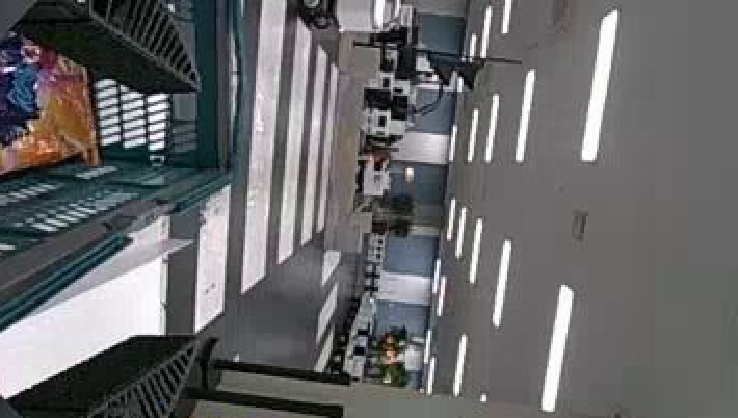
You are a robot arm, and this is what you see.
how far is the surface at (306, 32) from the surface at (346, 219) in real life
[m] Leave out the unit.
3.617
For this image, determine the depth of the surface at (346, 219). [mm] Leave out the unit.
7379
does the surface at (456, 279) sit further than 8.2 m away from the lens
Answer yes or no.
yes
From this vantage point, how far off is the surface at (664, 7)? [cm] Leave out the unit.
310.5
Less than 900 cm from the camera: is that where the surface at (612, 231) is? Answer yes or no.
yes
